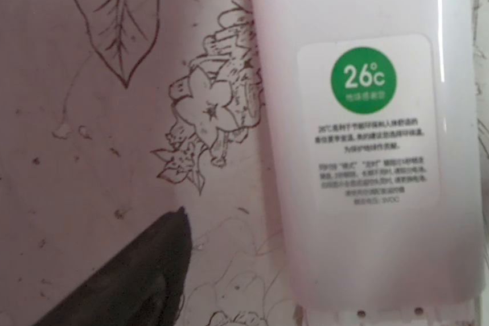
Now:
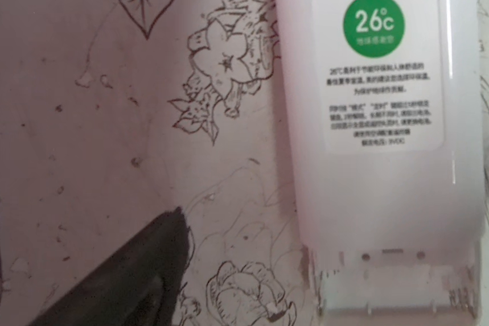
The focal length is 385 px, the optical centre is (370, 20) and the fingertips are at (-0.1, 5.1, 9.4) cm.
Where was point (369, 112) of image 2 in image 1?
[361, 170]
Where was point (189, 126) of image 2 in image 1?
[174, 176]
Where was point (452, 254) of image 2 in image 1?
[451, 309]
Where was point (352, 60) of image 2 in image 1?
[342, 117]
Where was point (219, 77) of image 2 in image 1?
[203, 125]
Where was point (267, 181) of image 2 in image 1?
[257, 231]
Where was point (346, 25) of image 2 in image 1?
[335, 81]
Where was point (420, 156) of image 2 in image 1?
[416, 214]
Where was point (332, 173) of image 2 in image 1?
[323, 233]
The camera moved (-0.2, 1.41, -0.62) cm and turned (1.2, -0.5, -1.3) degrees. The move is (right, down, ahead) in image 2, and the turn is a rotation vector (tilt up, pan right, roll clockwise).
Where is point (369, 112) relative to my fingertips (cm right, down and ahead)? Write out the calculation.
Match in image 1: (361, 170)
Lens distortion: small
With the camera's turn undone = (361, 170) rotated by (-1.2, 0.5, 1.3) degrees = (361, 179)
Disparity in y = 179 - 112 = 67 px
Pixels from centre = 179 - 20 = 159 px
Depth = (focal length * move down - pixels from centre * move ahead) / disparity = (385 * 1.41 - 159 * (-0.62)) / 67 = (542.85 - (-98.58)) / 67 = 641.43 / 67 = 9.6 cm
Right of the camera ≈ 0.0 cm
Down from the camera ≈ 2.1 cm
Offset = (right, down, depth) - fingertips = (0.0, 2.1, 9.6) - (-0.1, 5.1, 9.4) = (0.1, -3.0, 0.2) cm
Is that point where the fingertips would close? no
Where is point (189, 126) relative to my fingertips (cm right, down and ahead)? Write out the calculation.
Match in image 1: (174, 176)
Lens distortion: small
With the camera's turn undone = (174, 176) rotated by (-1.2, 0.5, 1.3) degrees = (173, 180)
Disparity in y = 180 - 126 = 54 px
Pixels from centre = 180 - 20 = 160 px
Depth = (focal length * move down - pixels from centre * move ahead) / disparity = (385 * 1.41 - 160 * (-0.62)) / 54 = (542.85 - (-99.2)) / 54 = 642.05 / 54 = 11.9 cm
Right of the camera ≈ -5.6 cm
Down from the camera ≈ 3.1 cm
Offset = (right, down, depth) - fingertips = (-5.6, 3.1, 11.9) - (-0.1, 5.1, 9.4) = (-5.5, -2.0, 2.5) cm
Is that point where the fingertips would close? no
